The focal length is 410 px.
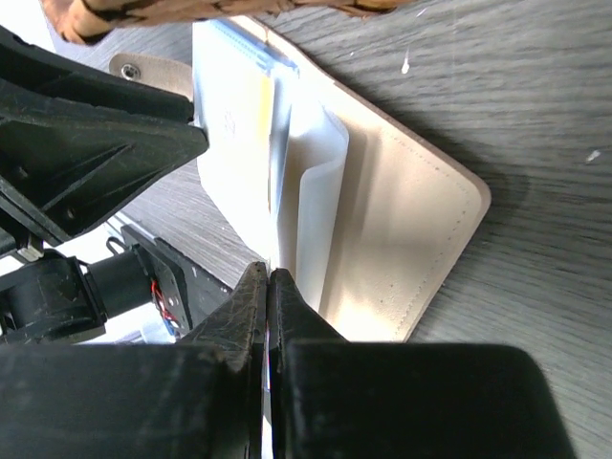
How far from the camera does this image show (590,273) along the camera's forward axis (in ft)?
0.306

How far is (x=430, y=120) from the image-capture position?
0.112 metres

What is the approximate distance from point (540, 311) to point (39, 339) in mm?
391

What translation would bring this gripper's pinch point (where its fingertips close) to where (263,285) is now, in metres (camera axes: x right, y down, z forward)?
(0.001, -0.001, -0.025)

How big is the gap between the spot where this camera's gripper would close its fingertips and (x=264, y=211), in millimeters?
45

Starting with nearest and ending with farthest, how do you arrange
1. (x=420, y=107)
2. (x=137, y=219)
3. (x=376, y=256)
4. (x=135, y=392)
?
1. (x=135, y=392)
2. (x=420, y=107)
3. (x=376, y=256)
4. (x=137, y=219)

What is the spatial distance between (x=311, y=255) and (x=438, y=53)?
0.082 meters

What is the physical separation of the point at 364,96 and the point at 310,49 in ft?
0.093

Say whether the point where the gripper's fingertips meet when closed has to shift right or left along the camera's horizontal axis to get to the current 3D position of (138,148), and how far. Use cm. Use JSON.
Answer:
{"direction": "left", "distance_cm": 6.4}

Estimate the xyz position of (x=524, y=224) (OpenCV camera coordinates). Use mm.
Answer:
(52, -1, 101)

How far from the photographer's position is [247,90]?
16.2 cm

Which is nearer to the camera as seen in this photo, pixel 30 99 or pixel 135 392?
pixel 135 392

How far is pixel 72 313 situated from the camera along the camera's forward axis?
0.369 metres

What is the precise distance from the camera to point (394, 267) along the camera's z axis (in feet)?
0.446

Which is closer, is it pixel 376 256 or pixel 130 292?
pixel 376 256

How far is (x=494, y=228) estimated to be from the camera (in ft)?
0.354

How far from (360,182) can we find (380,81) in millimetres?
31

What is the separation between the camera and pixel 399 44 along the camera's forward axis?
0.111 meters

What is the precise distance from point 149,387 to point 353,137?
110 millimetres

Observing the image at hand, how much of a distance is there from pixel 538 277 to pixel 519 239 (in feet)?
0.033

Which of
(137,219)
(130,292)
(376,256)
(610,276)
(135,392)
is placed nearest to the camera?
(135,392)

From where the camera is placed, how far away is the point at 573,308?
0.099 m

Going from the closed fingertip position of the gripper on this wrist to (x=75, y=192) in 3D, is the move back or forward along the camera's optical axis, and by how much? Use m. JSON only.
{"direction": "forward", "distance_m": 0.034}

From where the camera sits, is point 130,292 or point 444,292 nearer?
point 444,292

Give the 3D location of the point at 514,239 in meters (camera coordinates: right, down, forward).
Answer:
(0.051, 0.002, 0.105)

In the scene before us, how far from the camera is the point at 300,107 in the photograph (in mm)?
144

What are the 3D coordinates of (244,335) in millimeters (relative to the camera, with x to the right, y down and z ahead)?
(-13, 22, 85)
